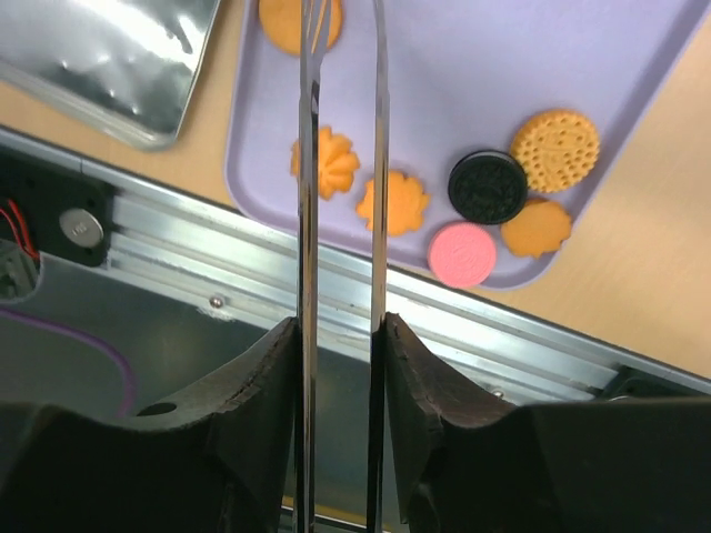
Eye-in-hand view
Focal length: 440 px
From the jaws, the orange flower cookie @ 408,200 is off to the right as seen in the photo.
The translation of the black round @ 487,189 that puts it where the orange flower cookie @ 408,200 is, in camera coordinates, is 45 mm left, 5 mm down and 11 mm forward.
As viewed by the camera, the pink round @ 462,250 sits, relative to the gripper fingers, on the right.
